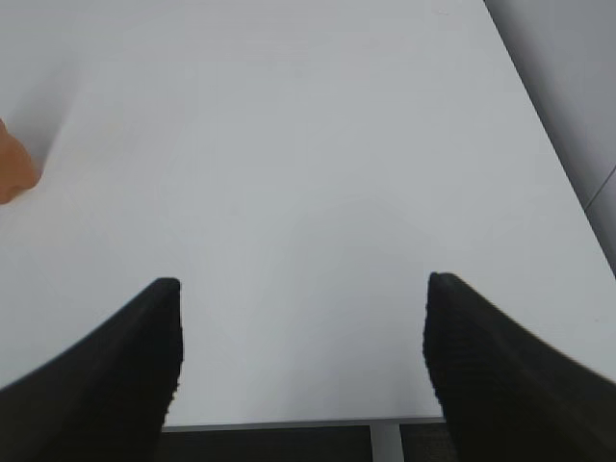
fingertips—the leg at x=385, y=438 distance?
0.294 metres.
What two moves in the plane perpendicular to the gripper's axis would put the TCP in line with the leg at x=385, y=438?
Right 0.064 metres, down 0.237 metres.
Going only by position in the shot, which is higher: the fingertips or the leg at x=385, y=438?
The fingertips.
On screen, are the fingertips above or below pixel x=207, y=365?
Above.
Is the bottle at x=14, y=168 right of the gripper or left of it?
Left.
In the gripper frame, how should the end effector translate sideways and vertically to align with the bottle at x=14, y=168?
Left 0.252 metres, down 0.066 metres.
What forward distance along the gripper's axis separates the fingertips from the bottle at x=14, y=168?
0.308 metres.
